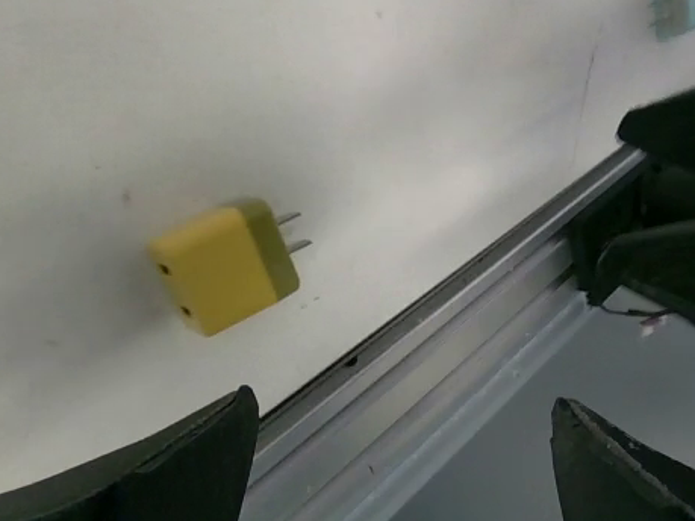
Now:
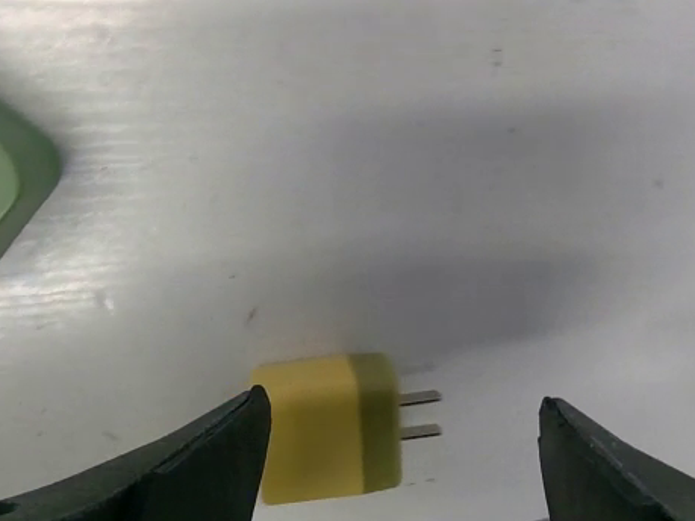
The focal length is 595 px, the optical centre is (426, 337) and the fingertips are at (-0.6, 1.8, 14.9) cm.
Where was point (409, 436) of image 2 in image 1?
[293, 250]
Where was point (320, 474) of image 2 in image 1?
[241, 296]
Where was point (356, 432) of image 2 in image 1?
[256, 250]
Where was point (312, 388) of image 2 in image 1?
[205, 236]
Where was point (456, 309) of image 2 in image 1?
[283, 145]
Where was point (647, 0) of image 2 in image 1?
out of view
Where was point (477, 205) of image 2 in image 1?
[262, 59]
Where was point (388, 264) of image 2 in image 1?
[221, 123]
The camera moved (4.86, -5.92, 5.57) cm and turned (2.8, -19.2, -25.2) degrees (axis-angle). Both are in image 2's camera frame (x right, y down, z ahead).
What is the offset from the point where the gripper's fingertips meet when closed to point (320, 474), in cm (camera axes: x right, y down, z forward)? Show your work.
In image 1: (241, 296)
Lens distortion: small
Corrected for the turn = (241, 296) rotated by (-2.8, 19.2, 25.2) degrees = (467, 296)
Parallax in y = 296 - 474 = -178 px
Pixels from centre = 296 - 337 = -41 px
Depth = (focal length * move down - pixels from centre * move ahead) / parallax = (595 * (-5.92) - (-41) * 5.57) / (-178) = (-3522.4 - (-228.37)) / (-178) = -3294.03 / (-178) = 18.5 cm
Right of the camera = (x - centre x) * depth / focal length = (320 - 426) * 18.5 / 595 = -3.3 cm
Down from the camera = (y - centre y) * depth / focal length = (474 - 337) * 18.5 / 595 = 4.3 cm
From the fingertips = (right, down, depth) - fingertips = (-3.3, 4.3, 18.5) - (-0.6, 1.8, 14.9) = (-2.7, 2.5, 3.6) cm
Between the fingers? no
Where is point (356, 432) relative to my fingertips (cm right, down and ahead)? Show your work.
In image 1: (256, 250)
Lens distortion: small
Corrected for the turn = (256, 250) rotated by (-2.8, 19.2, 25.2) degrees = (499, 262)
Parallax in y = 262 - 432 = -170 px
Pixels from centre = 262 - 337 = -75 px
Depth = (focal length * move down - pixels from centre * move ahead) / parallax = (595 * (-5.92) - (-75) * 5.57) / (-170) = (-3522.4 - (-417.75)) / (-170) = -3104.65 / (-170) = 18.3 cm
Right of the camera = (x - centre x) * depth / focal length = (356 - 426) * 18.3 / 595 = -2.2 cm
Down from the camera = (y - centre y) * depth / focal length = (432 - 337) * 18.3 / 595 = 2.9 cm
From the fingertips = (right, down, depth) - fingertips = (-2.2, 2.9, 18.3) - (-0.6, 1.8, 14.9) = (-1.6, 1.1, 3.4) cm
Between the fingers? no
